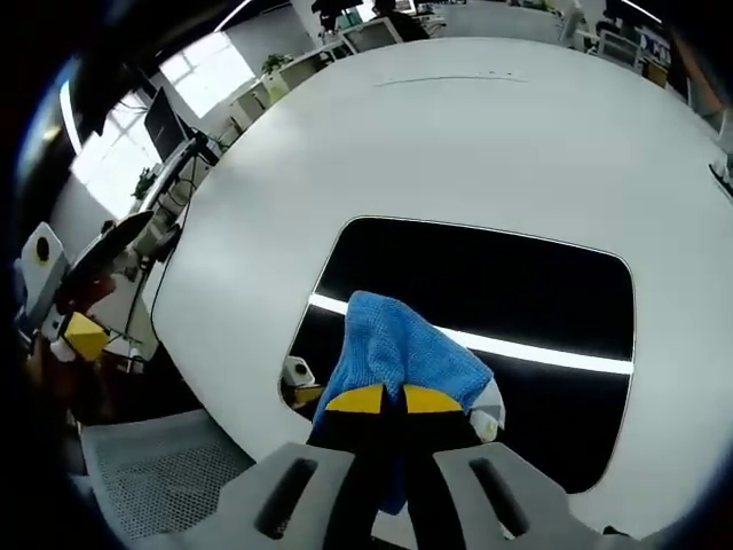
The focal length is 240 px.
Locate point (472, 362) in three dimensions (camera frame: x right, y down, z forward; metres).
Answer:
(0.042, 0.038, 0.099)

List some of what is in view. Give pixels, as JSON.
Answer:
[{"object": "mirror", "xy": [504, 287]}]

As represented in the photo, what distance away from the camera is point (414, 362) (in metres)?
0.110

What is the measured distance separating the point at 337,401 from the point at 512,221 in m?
0.161

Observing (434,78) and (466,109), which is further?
(434,78)

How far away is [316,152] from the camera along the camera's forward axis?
295mm

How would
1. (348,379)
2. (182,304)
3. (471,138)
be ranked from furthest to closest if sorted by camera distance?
(182,304)
(471,138)
(348,379)

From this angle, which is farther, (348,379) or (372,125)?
(372,125)

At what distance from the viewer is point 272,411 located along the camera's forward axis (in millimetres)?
153

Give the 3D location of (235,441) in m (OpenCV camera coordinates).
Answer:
(-0.129, 0.147, 0.151)

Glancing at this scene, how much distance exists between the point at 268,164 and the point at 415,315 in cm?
36.8

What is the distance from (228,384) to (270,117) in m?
0.715

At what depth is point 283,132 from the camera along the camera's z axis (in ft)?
1.339

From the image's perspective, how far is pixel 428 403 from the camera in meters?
0.084

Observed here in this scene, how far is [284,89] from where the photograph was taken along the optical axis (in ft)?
8.443

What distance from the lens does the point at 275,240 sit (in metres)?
0.235

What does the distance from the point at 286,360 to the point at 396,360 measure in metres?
0.097

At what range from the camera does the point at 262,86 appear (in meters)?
2.834
